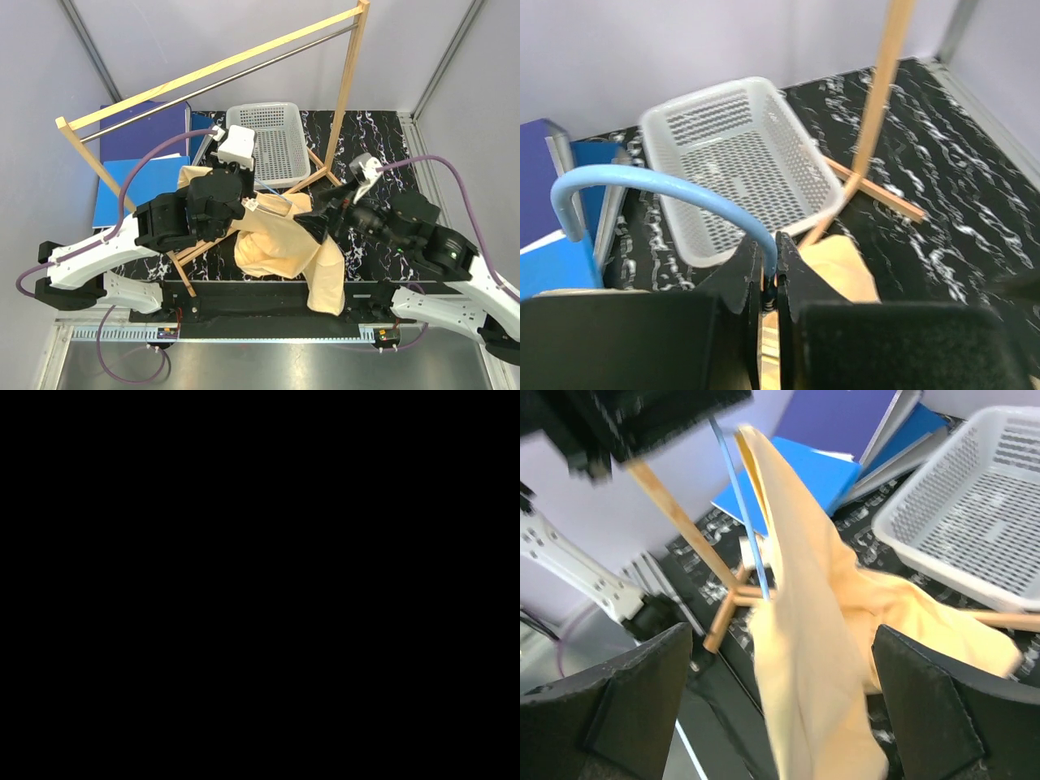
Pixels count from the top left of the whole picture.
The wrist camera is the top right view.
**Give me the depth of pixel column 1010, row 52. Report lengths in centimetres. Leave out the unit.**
72.7

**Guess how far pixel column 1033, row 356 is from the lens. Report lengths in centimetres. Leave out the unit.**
3.1

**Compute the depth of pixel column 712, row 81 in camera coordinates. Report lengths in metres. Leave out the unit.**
0.747

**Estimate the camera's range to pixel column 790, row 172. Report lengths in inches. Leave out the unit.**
26.3

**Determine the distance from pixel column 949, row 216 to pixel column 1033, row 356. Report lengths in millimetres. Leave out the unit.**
662

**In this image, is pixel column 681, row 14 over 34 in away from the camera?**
No.

